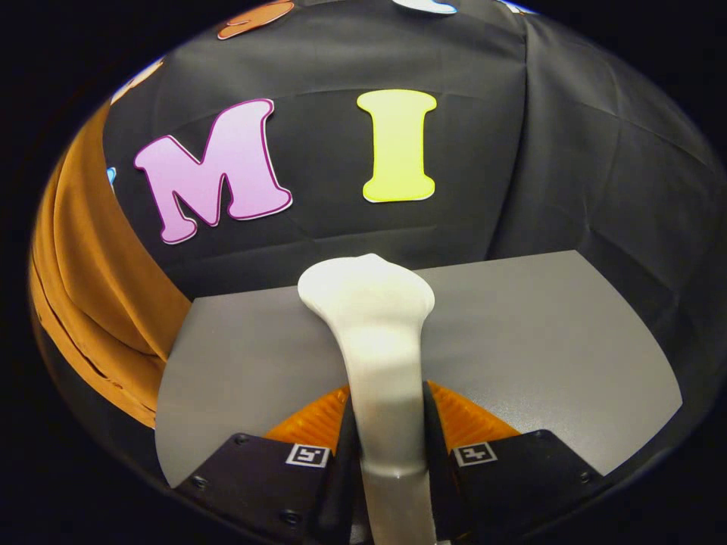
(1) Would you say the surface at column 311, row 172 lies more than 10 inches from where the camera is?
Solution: Yes
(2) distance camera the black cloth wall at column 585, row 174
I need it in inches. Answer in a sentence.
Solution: The z-distance from the camera to the black cloth wall at column 585, row 174 is 16.2 inches.
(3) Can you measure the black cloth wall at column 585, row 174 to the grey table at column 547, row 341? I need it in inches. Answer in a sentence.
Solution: The vector from the black cloth wall at column 585, row 174 to the grey table at column 547, row 341 has a length of 24.6 inches.
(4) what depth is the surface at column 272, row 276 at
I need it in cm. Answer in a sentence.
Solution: The camera sees the surface at column 272, row 276 at a depth of 65.6 centimeters.
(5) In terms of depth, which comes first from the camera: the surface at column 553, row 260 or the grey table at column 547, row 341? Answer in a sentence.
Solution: In the depth comparison of the surface at column 553, row 260 and the grey table at column 547, row 341, the closer one is the grey table at column 547, row 341.
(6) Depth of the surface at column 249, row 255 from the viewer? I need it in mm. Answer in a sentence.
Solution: The surface at column 249, row 255 appears at a camera distance of 595 millimeters.
